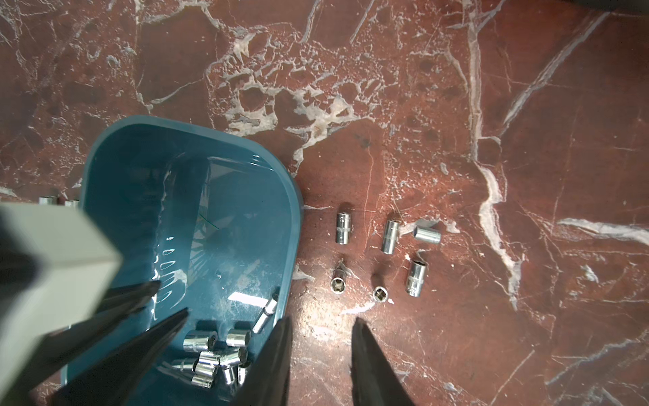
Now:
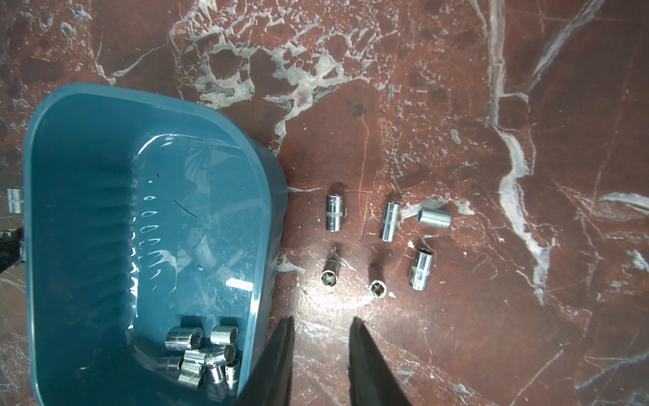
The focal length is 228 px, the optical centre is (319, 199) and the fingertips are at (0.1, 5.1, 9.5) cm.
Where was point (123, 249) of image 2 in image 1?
[148, 256]
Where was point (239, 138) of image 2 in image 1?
[276, 167]
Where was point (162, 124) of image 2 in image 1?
[196, 148]
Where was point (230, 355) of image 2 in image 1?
[242, 357]
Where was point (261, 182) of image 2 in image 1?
[293, 202]
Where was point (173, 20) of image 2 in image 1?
[210, 61]
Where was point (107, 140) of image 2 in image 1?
[148, 159]
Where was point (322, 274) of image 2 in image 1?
[332, 281]
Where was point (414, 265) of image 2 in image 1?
[410, 275]
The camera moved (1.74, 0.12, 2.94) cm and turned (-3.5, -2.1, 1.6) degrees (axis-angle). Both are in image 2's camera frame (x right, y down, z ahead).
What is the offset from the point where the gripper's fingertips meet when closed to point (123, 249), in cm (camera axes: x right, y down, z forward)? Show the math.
Match in image 1: (148, 256)
Lens distortion: small
With the camera's turn undone = (148, 256) rotated by (3.5, 2.1, -1.6) degrees = (164, 245)
Parallax in x = 164 − 123 = 41 px
Pixels from centre = 164 − 319 = -155 px
Depth = (focal length × move right − pixels from centre × move ahead) / parallax = (228 × 1.74 − (-155) × 2.94) / 41 = (396.72 − (-455.7)) / 41 = 852.42 / 41 = 20.8 cm
Right of the camera ≈ -17.9 cm
Down from the camera ≈ 4.2 cm
From the fingertips = (right, down, depth) − fingertips = (-17.9, 4.2, 20.8) − (0.1, 5.1, 9.5) = (-18.0, -0.9, 11.3) cm
Would closing now pinch that exact spot? no
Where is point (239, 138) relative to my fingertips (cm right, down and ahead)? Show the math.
Match in image 1: (276, 167)
Lens distortion: small
With the camera's turn undone = (276, 167) rotated by (3.5, 2.1, -1.6) degrees = (283, 154)
Parallax in x = 283 − 239 = 44 px
Pixels from centre = 283 − 319 = -36 px
Depth = (focal length × move right − pixels from centre × move ahead) / parallax = (228 × 1.74 − (-36) × 2.94) / 44 = (396.72 − (-105.84)) / 44 = 502.56 / 44 = 11.4 cm
Right of the camera = (x − centre x) × depth / focal length = (239 − 319) × 11.4 / 228 = -4.0 cm
Down from the camera = (y − centre y) × depth / focal length = (138 − 199) × 11.4 / 228 = -3.0 cm
From the fingertips = (right, down, depth) − fingertips = (-4.0, -3.0, 11.4) − (0.1, 5.1, 9.5) = (-4.1, -8.1, 1.9) cm
Would closing now pinch that exact spot? no
